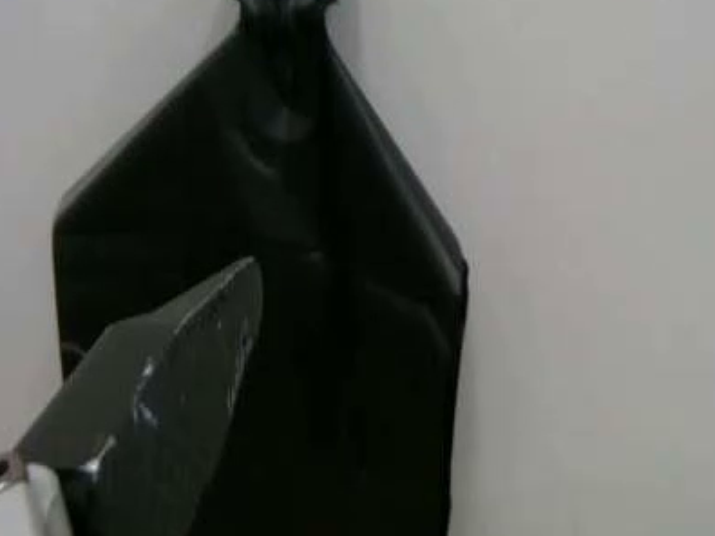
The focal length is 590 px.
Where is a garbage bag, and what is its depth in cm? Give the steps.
Location: (265, 162)
Edges: (55, 268), (466, 268)
Size in the image = 466 - 55 = 411 px
Physical size ≈ 28.2 cm
Depth = focal length · physical size / size in the image = 590 · 28.2 / 411 = 40.5 cm
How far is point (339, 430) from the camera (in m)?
0.425
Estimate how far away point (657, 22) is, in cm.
38.3
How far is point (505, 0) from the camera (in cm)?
39.1
